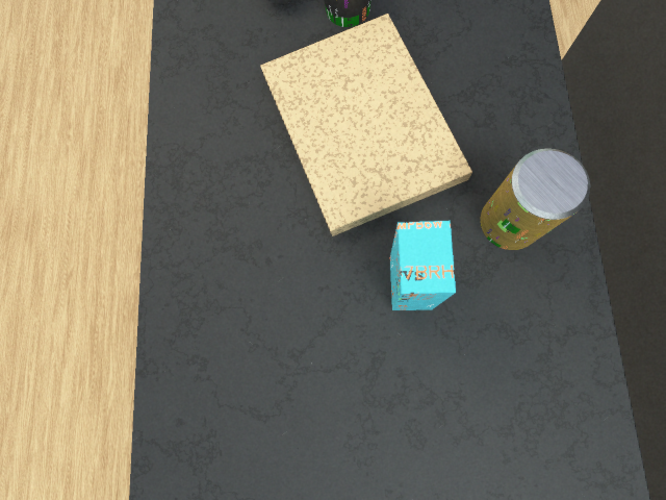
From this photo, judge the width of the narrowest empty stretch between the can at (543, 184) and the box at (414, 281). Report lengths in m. About 0.067 metres
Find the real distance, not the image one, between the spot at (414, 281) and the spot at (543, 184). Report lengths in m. About 0.145 metres
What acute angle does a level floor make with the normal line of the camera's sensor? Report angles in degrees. About 76°
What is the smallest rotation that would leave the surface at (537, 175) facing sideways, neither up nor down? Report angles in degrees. About 90°
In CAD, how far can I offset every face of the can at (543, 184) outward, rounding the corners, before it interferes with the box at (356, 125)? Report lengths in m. About 0.034 metres
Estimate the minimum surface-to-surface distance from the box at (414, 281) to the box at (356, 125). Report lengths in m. About 0.049 metres
